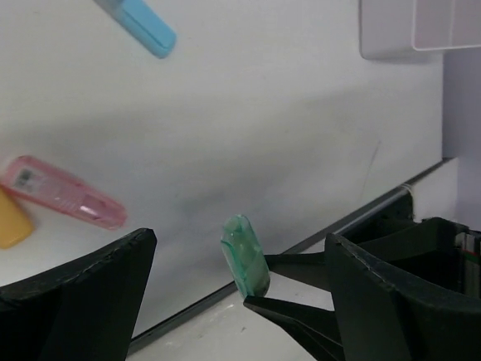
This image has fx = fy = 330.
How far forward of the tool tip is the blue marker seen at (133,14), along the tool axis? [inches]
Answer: 6.7 in
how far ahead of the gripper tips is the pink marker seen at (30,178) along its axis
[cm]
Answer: 6.3 cm
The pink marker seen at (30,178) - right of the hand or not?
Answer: no
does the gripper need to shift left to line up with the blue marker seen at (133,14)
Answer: yes
